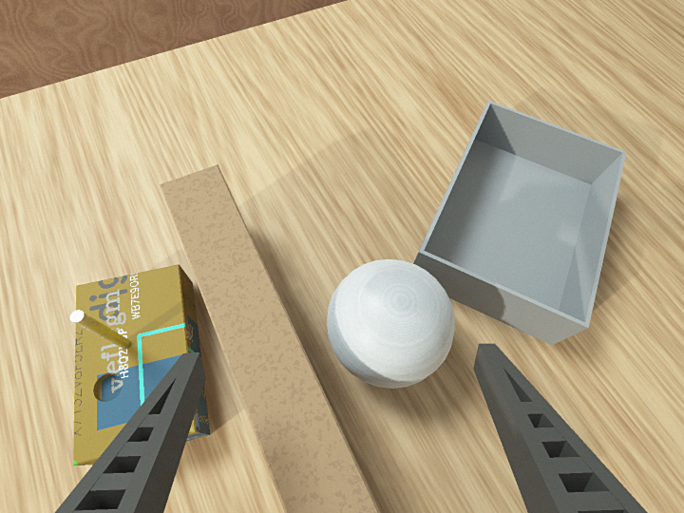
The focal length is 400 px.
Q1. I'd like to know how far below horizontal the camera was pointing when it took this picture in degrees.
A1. 64

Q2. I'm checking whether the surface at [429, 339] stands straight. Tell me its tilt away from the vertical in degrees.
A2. 52

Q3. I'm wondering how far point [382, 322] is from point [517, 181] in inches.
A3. 6.1

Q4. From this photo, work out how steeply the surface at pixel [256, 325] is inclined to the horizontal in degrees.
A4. 0

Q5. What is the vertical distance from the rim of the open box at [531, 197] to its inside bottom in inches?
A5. 1.2

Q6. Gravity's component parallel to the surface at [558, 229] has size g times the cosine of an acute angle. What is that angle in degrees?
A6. 90

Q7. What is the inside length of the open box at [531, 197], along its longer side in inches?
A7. 4.4

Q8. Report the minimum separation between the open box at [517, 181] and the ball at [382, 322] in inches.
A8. 0.4

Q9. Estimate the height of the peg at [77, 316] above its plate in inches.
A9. 1.6

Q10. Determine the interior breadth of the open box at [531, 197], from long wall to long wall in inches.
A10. 3.1

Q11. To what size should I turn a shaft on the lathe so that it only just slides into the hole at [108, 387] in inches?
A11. 0.5

